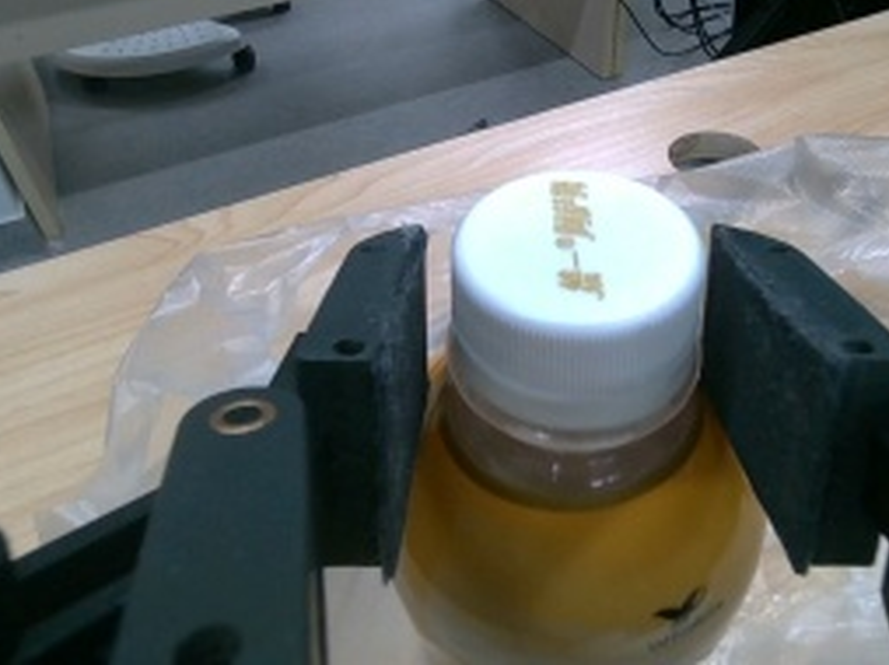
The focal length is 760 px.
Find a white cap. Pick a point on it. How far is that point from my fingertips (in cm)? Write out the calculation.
Where the fingertips would meet: at (552, 296), depth ≈ 11.4 cm
White cap: at (575, 274), depth ≈ 7.4 cm
Ahead = object depth - fingertip depth = 7.4 - 11.4 = -4.0 cm
Right of the fingertips ≈ -0.1 cm
Down from the fingertips ≈ -0.5 cm
Straight-line distance = sqrt(ahead^2 + right^2 + down^2) = sqrt((-4.0)^2 + (-0.1)^2 + (-0.5)^2) = 4.0 cm
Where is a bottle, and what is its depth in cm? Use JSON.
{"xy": [586, 516], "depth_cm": 8.1}
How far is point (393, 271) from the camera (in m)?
0.089
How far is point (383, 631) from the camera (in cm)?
14.2
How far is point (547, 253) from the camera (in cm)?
7.6
